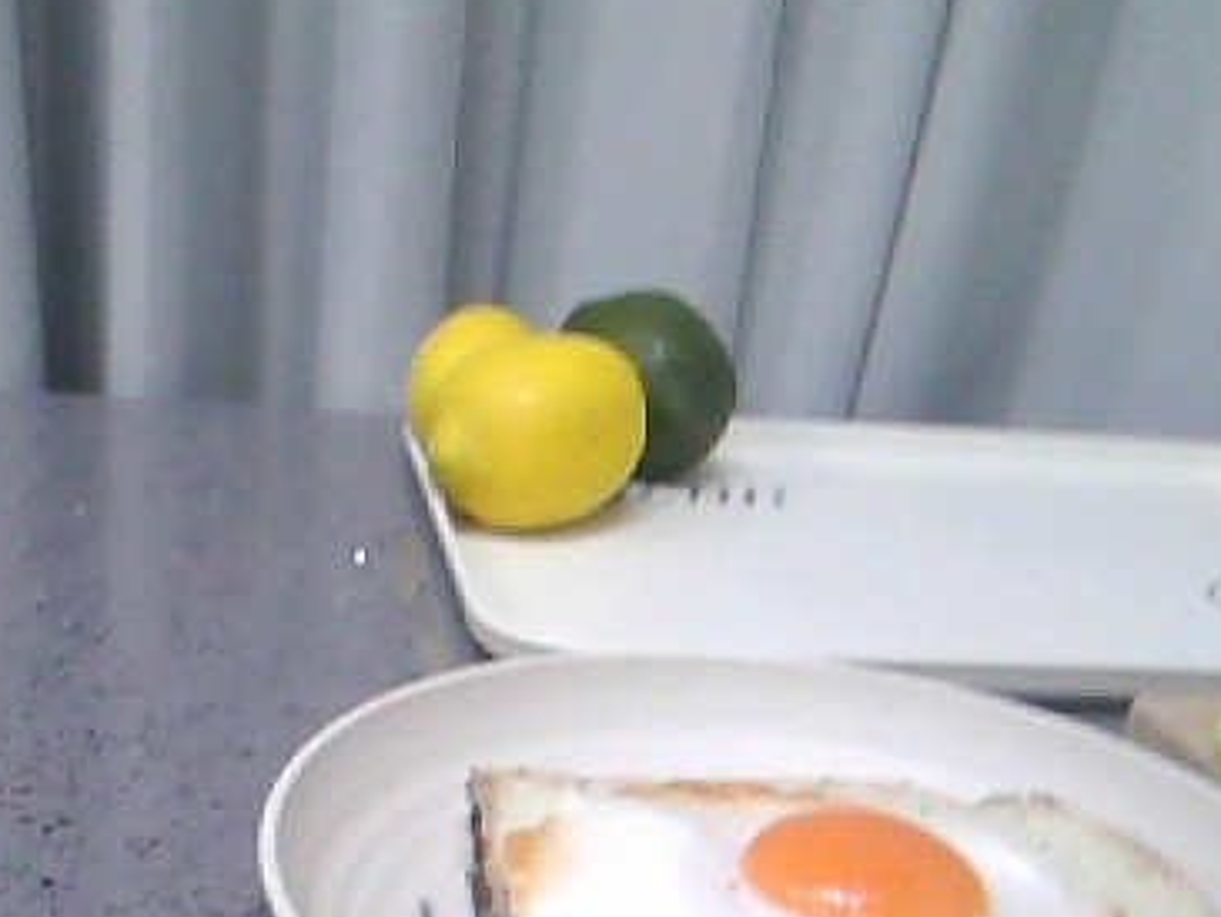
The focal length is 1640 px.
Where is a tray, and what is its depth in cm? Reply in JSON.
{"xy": [998, 560], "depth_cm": 57.2}
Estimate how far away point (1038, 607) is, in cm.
52.9
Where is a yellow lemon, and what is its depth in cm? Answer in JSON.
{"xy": [540, 420], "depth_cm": 52.7}
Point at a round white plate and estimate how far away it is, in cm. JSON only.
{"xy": [366, 811], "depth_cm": 32.7}
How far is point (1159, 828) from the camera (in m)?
0.34
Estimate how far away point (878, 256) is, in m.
0.72
